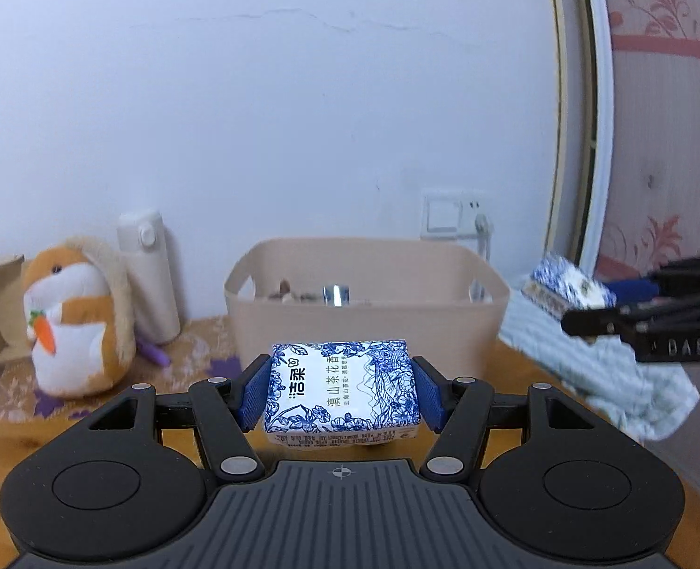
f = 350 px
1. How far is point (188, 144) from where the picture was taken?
41.1 cm.
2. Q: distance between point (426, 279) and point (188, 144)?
38.6 cm.
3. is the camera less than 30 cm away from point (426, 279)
No.
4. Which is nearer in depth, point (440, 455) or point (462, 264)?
Point (440, 455).
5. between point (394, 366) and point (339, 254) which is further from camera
Point (339, 254).
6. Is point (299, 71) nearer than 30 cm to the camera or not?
No.
